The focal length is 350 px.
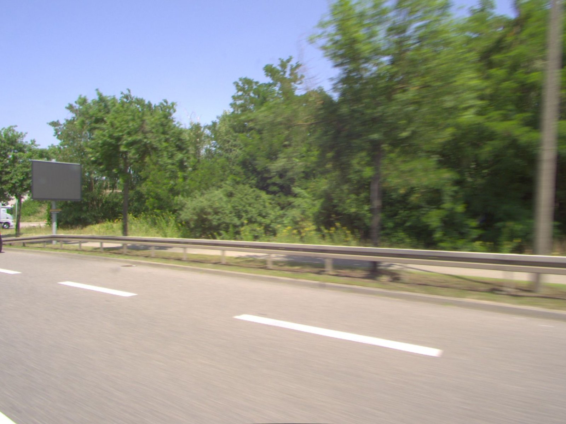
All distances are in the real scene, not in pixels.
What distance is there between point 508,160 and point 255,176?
12.9m

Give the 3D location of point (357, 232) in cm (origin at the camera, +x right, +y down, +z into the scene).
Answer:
(361, 94, 1670)

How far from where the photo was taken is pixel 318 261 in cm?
1141

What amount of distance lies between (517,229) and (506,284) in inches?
153

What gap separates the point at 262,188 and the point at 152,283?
12904mm

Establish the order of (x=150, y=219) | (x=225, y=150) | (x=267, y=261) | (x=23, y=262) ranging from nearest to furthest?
(x=267, y=261)
(x=23, y=262)
(x=225, y=150)
(x=150, y=219)

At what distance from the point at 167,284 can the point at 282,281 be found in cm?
280

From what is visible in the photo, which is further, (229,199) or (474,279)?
(229,199)

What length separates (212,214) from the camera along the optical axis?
1882cm

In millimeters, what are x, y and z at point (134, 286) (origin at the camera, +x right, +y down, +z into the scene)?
(-3480, 1693, 8207)

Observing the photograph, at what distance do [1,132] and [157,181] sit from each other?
32.5 feet

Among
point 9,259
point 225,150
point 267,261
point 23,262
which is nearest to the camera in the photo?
point 267,261

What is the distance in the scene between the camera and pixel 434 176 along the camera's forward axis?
1199 centimetres

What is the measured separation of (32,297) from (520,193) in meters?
14.4

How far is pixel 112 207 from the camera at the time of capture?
43759 mm

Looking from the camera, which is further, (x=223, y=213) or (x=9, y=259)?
(x=223, y=213)

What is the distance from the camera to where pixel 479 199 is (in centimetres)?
1255

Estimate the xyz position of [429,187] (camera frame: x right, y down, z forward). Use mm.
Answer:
(5474, -886, 12858)

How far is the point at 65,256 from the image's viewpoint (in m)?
15.6

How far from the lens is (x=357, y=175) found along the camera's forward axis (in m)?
14.7

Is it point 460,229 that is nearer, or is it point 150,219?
point 460,229

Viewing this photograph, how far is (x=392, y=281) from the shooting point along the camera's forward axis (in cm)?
779

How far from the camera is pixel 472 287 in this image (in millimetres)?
7125
